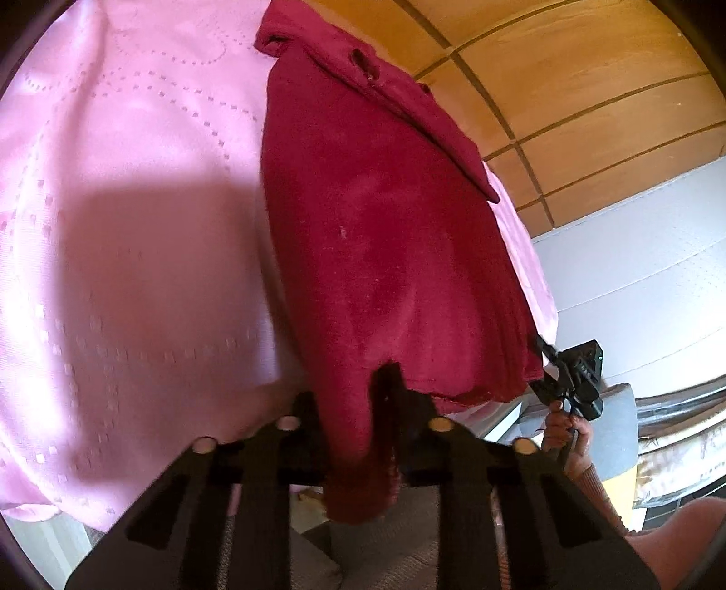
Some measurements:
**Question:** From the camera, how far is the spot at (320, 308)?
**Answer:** 11.1 centimeters.

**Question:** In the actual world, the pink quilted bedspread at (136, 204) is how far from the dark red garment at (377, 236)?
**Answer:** 13.3 centimeters.

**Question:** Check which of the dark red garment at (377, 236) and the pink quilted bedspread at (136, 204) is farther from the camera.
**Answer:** The dark red garment.

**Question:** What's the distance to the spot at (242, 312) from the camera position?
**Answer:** 10.1 centimeters.

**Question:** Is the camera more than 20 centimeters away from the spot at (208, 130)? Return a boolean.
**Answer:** False

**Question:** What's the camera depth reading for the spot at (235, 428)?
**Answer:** 8.9 centimeters.

